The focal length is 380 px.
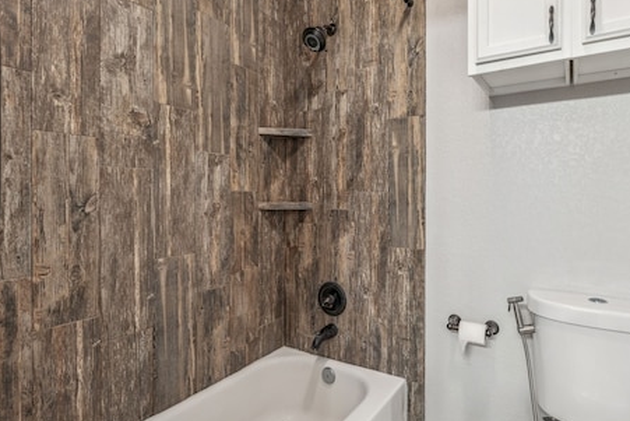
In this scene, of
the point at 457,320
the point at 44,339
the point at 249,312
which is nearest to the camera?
the point at 44,339

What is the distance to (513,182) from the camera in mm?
1522

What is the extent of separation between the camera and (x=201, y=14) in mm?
1770

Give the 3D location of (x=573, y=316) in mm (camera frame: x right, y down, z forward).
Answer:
(916, 375, 1253)

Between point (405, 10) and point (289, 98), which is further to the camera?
point (289, 98)

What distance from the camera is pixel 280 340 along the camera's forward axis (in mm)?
2254

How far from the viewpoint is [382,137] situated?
185 centimetres

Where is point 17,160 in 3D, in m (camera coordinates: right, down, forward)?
(-0.88, -0.15, 1.25)

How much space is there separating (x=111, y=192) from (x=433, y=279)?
4.50ft

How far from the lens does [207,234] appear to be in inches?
72.1

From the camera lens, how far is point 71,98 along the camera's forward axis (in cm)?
137

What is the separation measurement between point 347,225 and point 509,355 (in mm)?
953

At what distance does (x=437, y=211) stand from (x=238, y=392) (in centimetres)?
129

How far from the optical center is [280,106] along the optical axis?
220 cm

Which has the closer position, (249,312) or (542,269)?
(542,269)

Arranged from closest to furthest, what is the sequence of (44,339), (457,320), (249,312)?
(44,339) < (457,320) < (249,312)

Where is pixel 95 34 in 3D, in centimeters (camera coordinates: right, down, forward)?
(-75, -62, 141)

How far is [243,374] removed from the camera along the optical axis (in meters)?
1.97

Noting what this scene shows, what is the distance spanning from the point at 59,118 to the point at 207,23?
80 cm

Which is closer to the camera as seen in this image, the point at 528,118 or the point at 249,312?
the point at 528,118

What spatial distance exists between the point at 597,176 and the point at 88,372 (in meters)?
1.97

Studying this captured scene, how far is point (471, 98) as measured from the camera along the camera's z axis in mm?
1607

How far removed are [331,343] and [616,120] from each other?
65.3 inches
